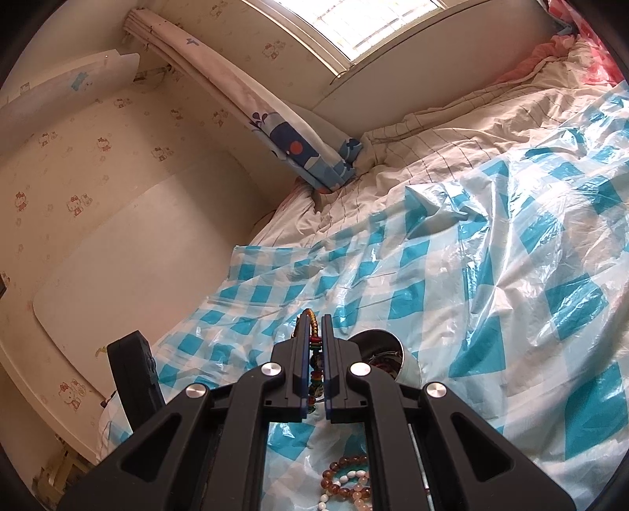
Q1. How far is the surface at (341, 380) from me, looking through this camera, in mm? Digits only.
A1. 75

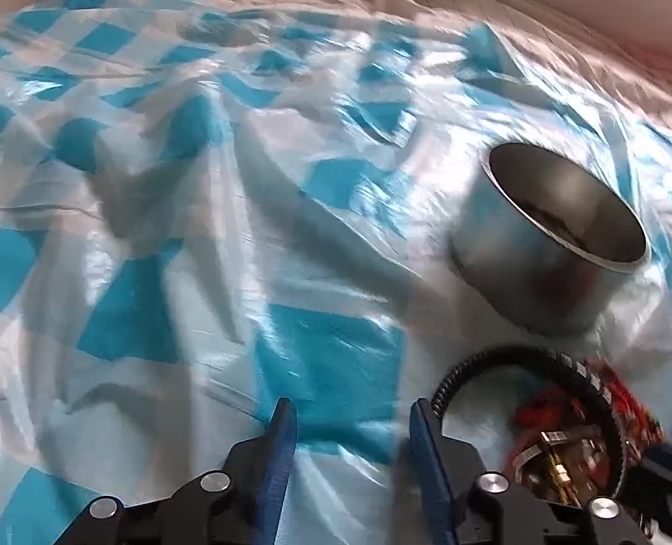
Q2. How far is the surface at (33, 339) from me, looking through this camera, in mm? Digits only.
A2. 131

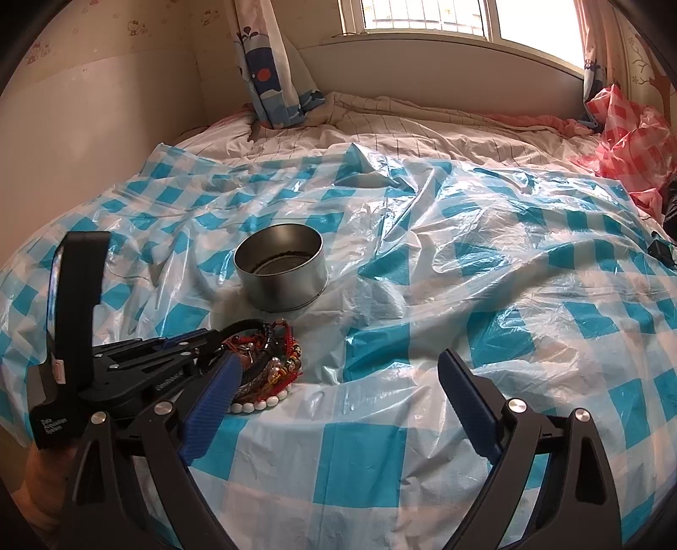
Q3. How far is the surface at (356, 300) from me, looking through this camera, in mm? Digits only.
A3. 245

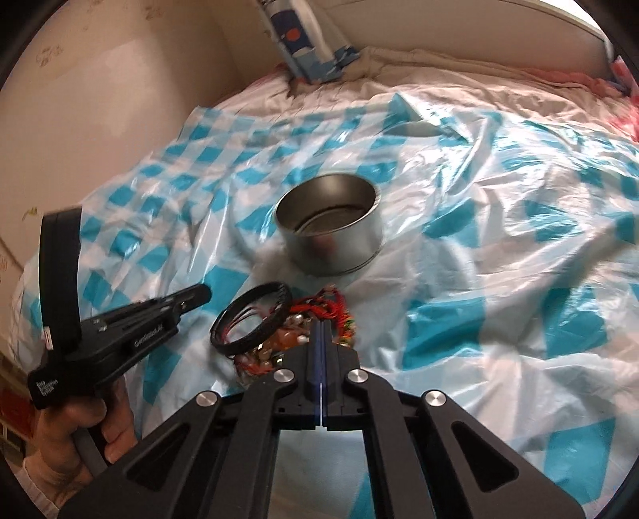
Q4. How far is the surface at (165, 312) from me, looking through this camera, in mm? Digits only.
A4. 122

